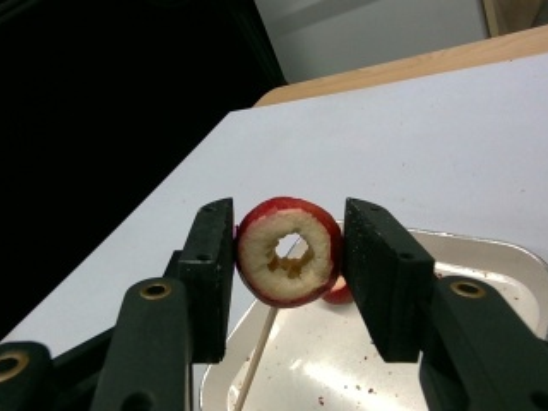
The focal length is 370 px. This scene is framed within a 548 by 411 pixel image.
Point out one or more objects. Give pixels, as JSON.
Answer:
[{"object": "cored red fruit", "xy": [290, 252]}]

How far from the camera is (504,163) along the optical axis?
0.817 ft

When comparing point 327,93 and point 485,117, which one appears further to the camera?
point 327,93

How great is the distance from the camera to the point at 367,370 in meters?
0.190

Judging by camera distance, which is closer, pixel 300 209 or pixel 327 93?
pixel 300 209

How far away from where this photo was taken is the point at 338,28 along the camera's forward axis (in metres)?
1.409

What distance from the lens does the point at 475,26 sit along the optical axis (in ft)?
3.998

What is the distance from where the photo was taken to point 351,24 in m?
1.378

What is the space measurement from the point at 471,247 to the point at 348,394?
99 mm

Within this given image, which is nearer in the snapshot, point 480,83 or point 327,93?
point 480,83

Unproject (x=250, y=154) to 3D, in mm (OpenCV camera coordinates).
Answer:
(-29, -62, 461)

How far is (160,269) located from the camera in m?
0.372

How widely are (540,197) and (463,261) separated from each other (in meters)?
0.061

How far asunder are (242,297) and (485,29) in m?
1.327

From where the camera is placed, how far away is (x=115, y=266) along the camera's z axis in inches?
16.80

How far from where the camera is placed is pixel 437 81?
36.3 cm

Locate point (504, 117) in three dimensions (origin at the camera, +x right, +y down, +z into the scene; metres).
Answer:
(0.169, -0.065, 0.280)

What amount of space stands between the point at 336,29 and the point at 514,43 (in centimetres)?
115.6
